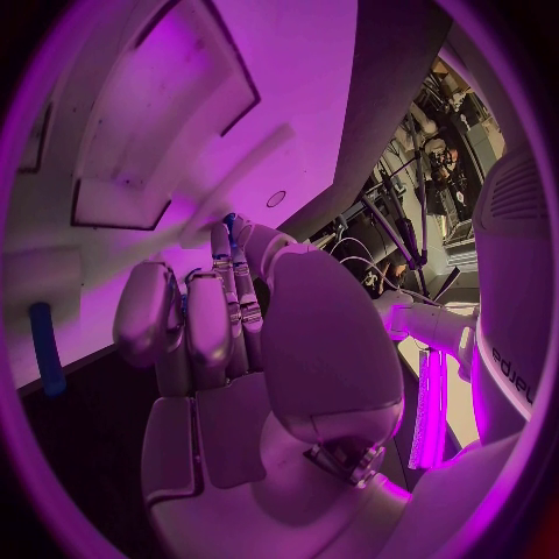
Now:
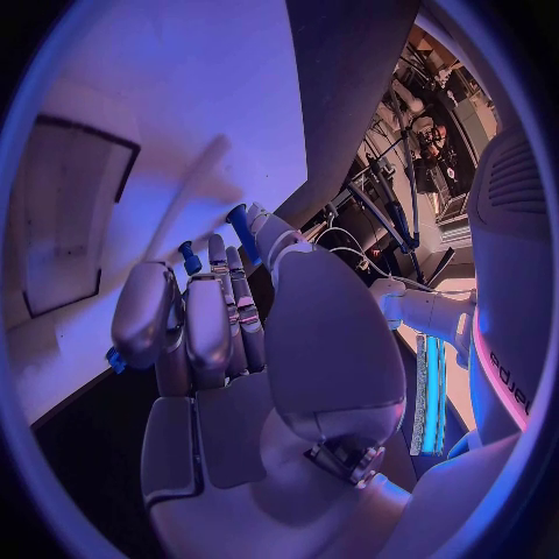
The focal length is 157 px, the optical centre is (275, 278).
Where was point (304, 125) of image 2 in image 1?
[341, 133]
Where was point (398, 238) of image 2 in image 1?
[407, 254]
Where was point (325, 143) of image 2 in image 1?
[352, 153]
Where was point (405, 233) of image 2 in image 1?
[414, 250]
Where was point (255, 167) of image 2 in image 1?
[300, 160]
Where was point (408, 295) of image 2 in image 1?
[415, 307]
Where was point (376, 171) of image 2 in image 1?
[389, 187]
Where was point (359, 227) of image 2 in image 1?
[369, 240]
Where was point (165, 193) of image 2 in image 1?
[233, 159]
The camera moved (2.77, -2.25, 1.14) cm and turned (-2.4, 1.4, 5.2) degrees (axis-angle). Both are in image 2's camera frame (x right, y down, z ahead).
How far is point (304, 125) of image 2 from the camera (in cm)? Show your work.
Match in image 1: (341, 133)
Lens distortion: too large to triangulate
Estimated depth ≈ 11.0 cm
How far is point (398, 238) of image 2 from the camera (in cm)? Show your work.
Match in image 1: (407, 254)
Lens distortion: too large to triangulate
Estimated depth ≈ 50.8 cm
